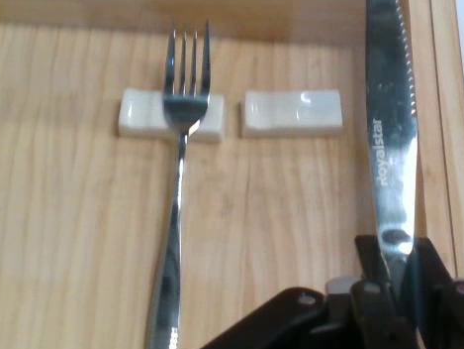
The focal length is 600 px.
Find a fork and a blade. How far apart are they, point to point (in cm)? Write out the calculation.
Fork: pixel (184, 108), depth ≈ 41.8 cm
Blade: pixel (391, 119), depth ≈ 17.9 cm
Offset across the image ≈ 10.6 cm
Depth offset = 41.8 - 17.9 = 23.9 cm
Total distance = √(offset across the image² + depth offset²) = √(10.6² + 23.9²) = 26.1 cm
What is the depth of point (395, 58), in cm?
18.5
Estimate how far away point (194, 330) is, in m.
0.384
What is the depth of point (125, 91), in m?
0.427
